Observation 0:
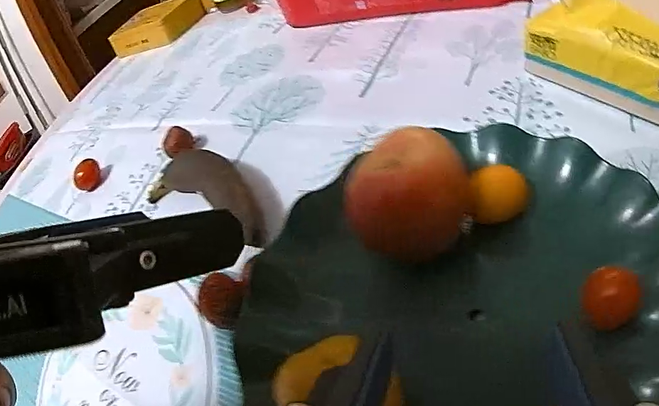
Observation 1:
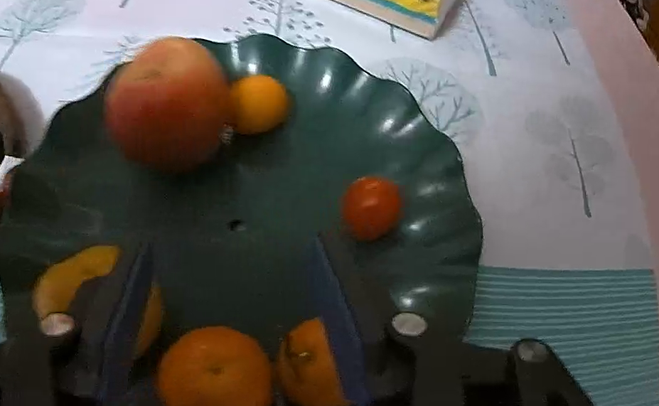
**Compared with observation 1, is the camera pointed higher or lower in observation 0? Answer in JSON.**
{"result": "higher"}

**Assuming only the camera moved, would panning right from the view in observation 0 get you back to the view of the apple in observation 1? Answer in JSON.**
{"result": "yes"}

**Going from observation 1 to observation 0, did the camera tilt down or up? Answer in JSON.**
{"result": "up"}

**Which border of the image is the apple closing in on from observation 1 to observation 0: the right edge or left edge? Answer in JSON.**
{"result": "right edge"}

